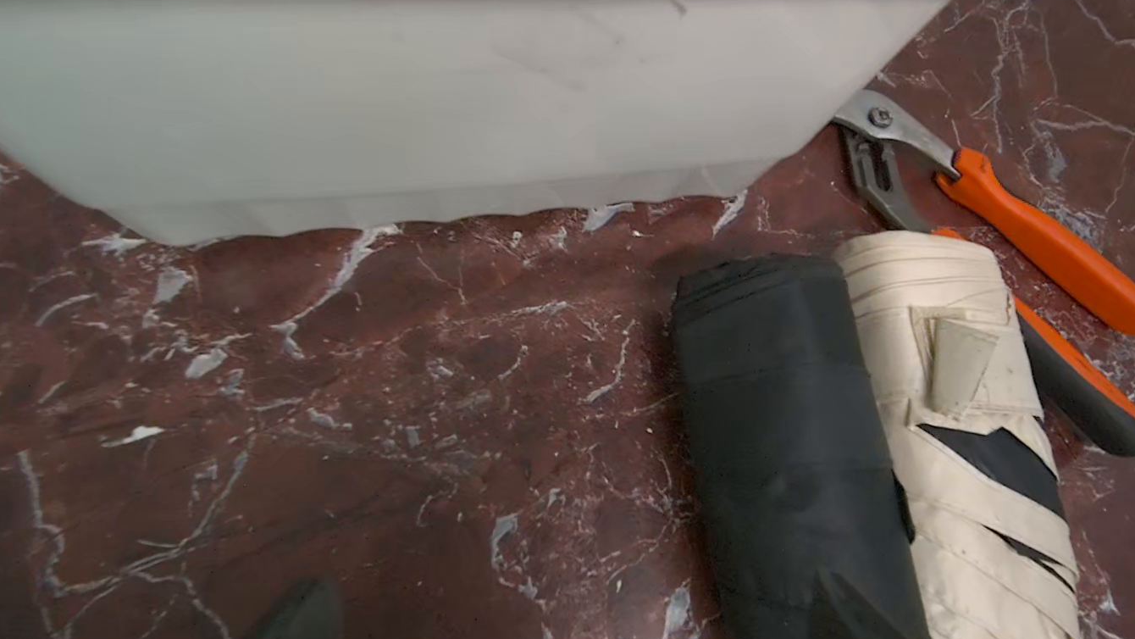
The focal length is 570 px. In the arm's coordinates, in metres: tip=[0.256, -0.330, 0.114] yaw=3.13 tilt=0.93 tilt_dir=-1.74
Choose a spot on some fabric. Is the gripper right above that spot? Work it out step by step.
Fabric: at (994, 562)
Where the gripper would land: (505, 581)
Gap right in the image ≈ 0.153 m
Gap up in the image ≈ 0.004 m
Image right, in the arm's axes = (cos(yaw), sin(yaw)) = (cos(3.13), sin(3.13)) = (-1.000, 0.012)
Image up, in the arm's axes = (-sin(yaw), cos(yaw)) = (-0.012, -1.000)
Move = gap right × image right + gap up × image up = 0.153 × (-1.000, 0.012) + 0.004 × (-0.012, -1.000) = (-0.153, -0.002) m
New position = tip + move = (0.256, -0.330) + (-0.153, -0.002) = (0.103, -0.332) m
Distance to move = √((-0.153)² + (-0.002)²) = 0.153 m
Lined up (within 0.02 m)? 0.153 ≥ 0.02, so no
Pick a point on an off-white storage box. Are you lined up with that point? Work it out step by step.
Off-white storage box: at (277, 42)
Where the gripper would land: (505, 581)
Gap right in the image ≈ -0.061 m
Gap up in the image ≈ 0.094 m
Image right, in the arm's axes = (cos(yaw), sin(yaw)) = (cos(3.13), sin(3.13)) = (-1.000, 0.012)
Image up, in the arm's axes = (-sin(yaw), cos(yaw)) = (-0.012, -1.000)
Move = gap right × image right + gap up × image up = -0.061 × (-1.000, 0.012) + 0.094 × (-0.012, -1.000) = (0.060, -0.095) m
New position = tip + move = (0.256, -0.330) + (0.060, -0.095) = (0.316, -0.425) m
Distance to move = √(0.060² + (-0.095)²) = 0.112 m
Lined up (within 0.02 m)? 0.112 ≥ 0.02, so no
